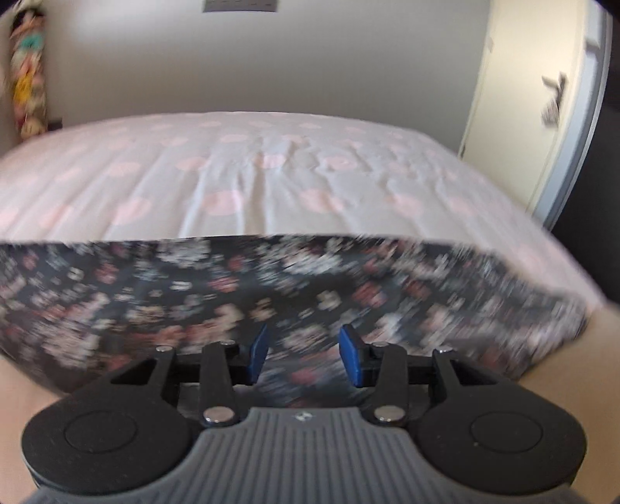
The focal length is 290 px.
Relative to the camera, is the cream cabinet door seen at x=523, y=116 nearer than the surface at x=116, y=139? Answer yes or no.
No
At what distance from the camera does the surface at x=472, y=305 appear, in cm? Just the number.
27.3
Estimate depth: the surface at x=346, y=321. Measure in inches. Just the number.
9.8
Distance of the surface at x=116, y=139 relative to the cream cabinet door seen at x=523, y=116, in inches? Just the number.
78.5
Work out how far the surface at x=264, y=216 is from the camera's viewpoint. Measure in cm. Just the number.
37.1
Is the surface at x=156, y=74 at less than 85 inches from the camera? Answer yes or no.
Yes
